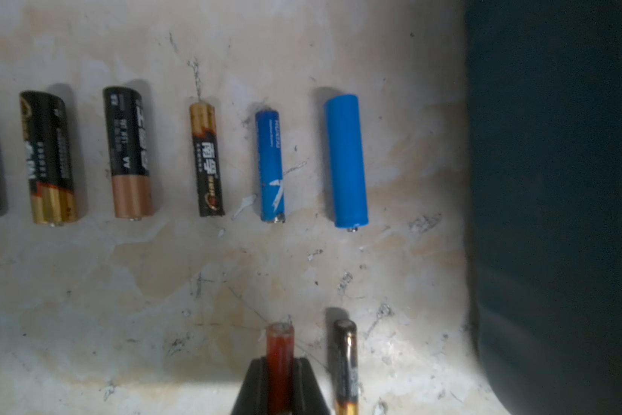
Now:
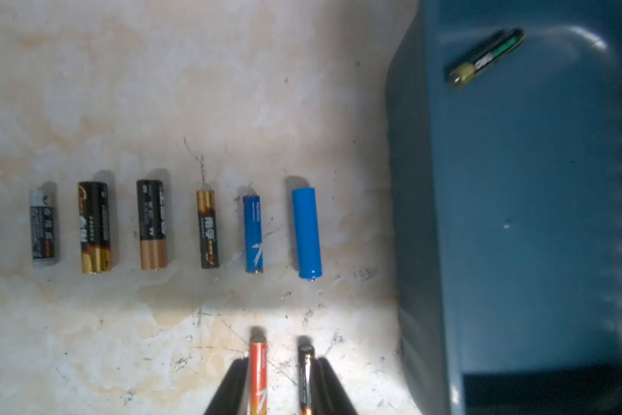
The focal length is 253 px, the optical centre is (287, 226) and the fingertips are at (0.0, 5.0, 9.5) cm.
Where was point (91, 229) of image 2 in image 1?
[41, 161]
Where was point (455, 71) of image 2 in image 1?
out of view
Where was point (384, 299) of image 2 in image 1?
[450, 258]
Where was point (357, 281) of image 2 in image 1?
[412, 233]
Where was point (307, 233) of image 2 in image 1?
[347, 163]
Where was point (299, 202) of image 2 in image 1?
[337, 118]
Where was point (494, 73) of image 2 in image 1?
out of view
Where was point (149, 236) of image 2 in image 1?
[124, 169]
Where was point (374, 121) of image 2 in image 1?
[440, 6]
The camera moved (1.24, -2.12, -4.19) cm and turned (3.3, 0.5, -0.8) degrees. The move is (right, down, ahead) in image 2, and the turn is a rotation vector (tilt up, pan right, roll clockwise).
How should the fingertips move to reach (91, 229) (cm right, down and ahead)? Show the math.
In image 1: (41, 161)
Lens distortion: small
Without the rotation = (41, 161) rotated by (-3.3, -0.5, 0.8) degrees = (41, 172)
Parallax in y = 172 - 229 = -57 px
Pixels from centre = 172 - 226 = -54 px
Depth = (focal length · move down - pixels from centre · move ahead) / parallax = (253 · (-2.12) - (-54) · (-4.19)) / (-57) = (-536.36 - 226.26) / (-57) = -762.62 / (-57) = 13.4 cm
Right of the camera = (x - centre x) · depth / focal length = (91 - 287) · 13.4 / 253 = -10.4 cm
Down from the camera = (y - centre y) · depth / focal length = (229 - 226) · 13.4 / 253 = 0.2 cm
From the fingertips = (right, down, depth) - fingertips = (-10.4, 0.2, 13.4) - (0.0, 5.0, 9.5) = (-10.4, -4.8, 3.9) cm
Would closing now pinch that exact spot? no
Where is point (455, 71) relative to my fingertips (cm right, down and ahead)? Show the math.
In image 1: out of view, so can't triangulate
Depth by eye ≈ 14.6 cm
Right of the camera ≈ 9.8 cm
Down from the camera ≈ -8.4 cm
From the fingertips = (right, down, depth) - fingertips = (9.8, -8.4, 14.6) - (0.0, 5.0, 9.5) = (9.8, -13.4, 5.1) cm
Would closing now pinch that exact spot? no
